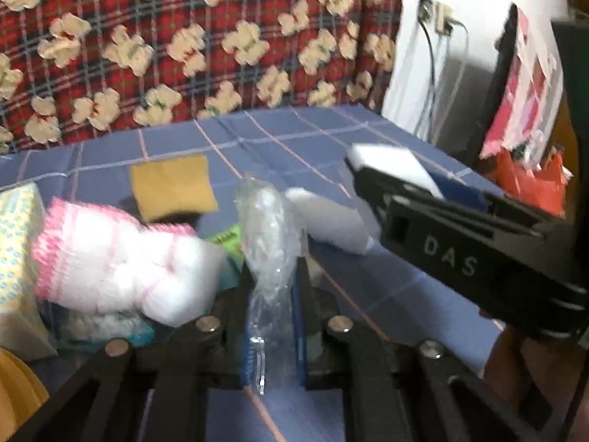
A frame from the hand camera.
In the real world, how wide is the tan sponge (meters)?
0.039 m
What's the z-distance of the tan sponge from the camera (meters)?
0.197 m
